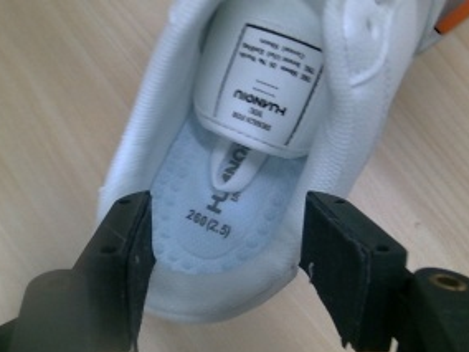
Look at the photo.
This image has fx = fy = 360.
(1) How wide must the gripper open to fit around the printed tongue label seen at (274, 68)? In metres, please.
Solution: 0.036
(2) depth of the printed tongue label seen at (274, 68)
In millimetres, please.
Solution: 144
